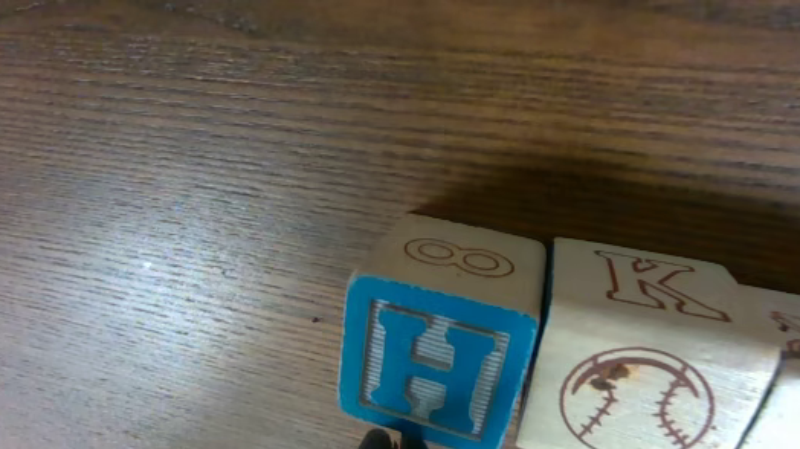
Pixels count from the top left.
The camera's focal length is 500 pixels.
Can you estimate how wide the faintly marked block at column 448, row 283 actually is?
3.0cm
